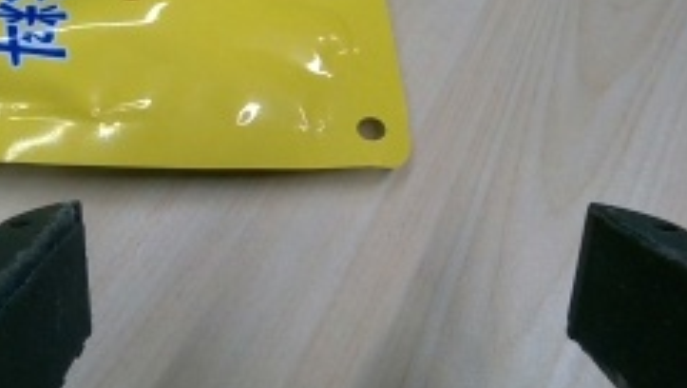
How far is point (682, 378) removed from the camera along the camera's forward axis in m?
0.08

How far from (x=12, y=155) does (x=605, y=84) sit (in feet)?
0.52

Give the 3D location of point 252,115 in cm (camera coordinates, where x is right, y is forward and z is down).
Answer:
(-2.2, 14.8, -1.9)

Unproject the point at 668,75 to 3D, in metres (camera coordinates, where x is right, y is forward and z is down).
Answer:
(0.092, 0.188, -0.034)

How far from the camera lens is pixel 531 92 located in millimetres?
177

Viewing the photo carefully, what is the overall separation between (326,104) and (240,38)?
1.07 inches

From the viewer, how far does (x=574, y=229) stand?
0.513 ft

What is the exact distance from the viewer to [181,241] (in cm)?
13.8

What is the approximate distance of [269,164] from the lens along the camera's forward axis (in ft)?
0.48

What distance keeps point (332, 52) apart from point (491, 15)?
57 millimetres

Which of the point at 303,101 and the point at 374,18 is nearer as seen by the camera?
the point at 303,101

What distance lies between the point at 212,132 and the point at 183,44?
0.02m

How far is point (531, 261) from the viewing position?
0.15 metres

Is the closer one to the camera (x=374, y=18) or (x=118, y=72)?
(x=118, y=72)

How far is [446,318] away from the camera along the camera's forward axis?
139 mm

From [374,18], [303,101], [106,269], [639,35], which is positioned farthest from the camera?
[639,35]

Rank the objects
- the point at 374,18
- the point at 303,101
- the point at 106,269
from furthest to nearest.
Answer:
the point at 374,18
the point at 303,101
the point at 106,269

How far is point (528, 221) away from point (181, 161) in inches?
3.34

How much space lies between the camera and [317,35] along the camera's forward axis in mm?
164

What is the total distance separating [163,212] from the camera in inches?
5.55

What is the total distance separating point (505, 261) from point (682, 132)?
0.227 ft

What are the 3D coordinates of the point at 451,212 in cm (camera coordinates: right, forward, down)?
(2.6, 15.3, 0.4)
